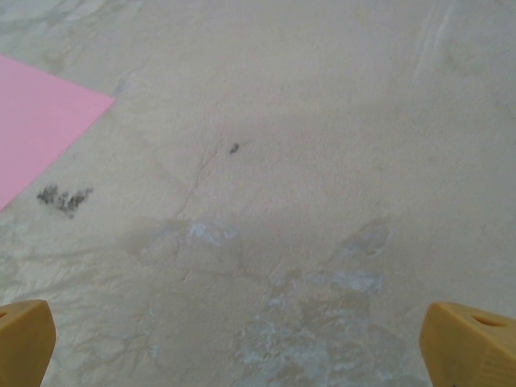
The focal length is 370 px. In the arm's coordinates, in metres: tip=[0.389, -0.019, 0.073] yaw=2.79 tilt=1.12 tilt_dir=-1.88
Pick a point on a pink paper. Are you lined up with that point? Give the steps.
Pink paper: at (8, 116)
Spot straight below the gripper: (251, 369)
Error right in the image ≈ -0.162 m
Error up in the image ≈ 0.157 m
Image right, in the arm's axes = (cos(yaw), sin(yaw)) = (cos(2.79), sin(2.79)) = (-0.939, 0.344)
Image up, in the arm's axes = (-sin(yaw), cos(yaw)) = (-0.344, -0.939)
Move = error right × image right + error up × image up = -0.162 × (-0.939, 0.344) + 0.157 × (-0.344, -0.939) = (0.098, -0.203) m
New position = tip + move = (0.389, -0.019) + (0.098, -0.203) = (0.487, -0.222) m
Length of the move = √(0.098² + (-0.203)²) = 0.225 m
Lined up (within 0.02 m)? 0.225 ≥ 0.02, so no
